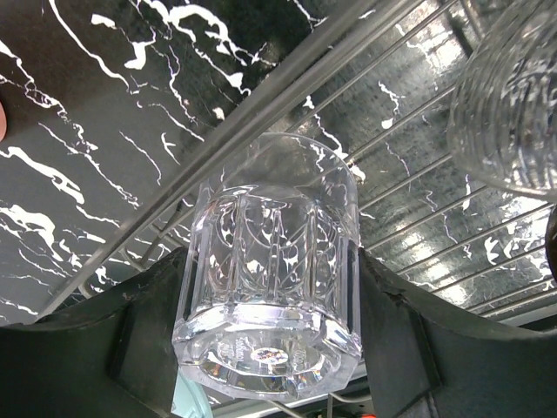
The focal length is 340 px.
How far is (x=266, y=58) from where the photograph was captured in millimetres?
164

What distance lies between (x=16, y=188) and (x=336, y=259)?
0.228m

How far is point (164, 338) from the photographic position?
11.0 cm

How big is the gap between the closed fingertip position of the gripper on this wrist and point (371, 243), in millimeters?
106

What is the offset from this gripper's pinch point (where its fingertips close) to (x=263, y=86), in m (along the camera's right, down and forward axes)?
(-0.006, -0.083, 0.023)

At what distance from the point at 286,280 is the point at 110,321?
0.180 feet

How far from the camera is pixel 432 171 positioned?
195 millimetres

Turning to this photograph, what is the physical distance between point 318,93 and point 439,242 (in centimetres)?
13.2

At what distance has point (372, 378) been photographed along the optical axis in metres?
0.125

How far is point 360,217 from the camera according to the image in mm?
221

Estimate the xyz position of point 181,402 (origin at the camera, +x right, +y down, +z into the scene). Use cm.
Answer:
(-8.8, 17.0, 30.1)

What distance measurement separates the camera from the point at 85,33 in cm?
16.4

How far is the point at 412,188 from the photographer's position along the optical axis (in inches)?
8.01

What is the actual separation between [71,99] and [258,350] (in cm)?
16.8

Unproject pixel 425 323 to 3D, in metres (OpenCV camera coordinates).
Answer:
(0.035, 0.027, 0.082)

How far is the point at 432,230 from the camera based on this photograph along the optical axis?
0.730 ft

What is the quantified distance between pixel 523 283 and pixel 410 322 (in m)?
0.214

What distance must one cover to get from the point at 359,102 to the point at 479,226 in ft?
0.390

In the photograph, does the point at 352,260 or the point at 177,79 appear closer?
the point at 352,260

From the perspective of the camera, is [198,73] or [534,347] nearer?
[534,347]

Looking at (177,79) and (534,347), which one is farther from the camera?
(177,79)

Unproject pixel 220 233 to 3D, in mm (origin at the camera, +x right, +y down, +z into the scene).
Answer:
(-22, 8, 127)

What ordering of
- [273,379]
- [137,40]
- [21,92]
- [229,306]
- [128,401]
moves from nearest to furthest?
1. [128,401]
2. [229,306]
3. [273,379]
4. [137,40]
5. [21,92]

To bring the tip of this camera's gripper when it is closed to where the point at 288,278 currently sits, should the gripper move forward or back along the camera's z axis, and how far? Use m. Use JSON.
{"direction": "back", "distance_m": 0.037}

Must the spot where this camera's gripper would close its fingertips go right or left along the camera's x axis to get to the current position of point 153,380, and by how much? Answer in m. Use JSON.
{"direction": "left", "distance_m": 0.036}

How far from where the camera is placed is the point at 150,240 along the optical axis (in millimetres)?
250

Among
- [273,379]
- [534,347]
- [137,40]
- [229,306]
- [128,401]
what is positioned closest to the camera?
[534,347]
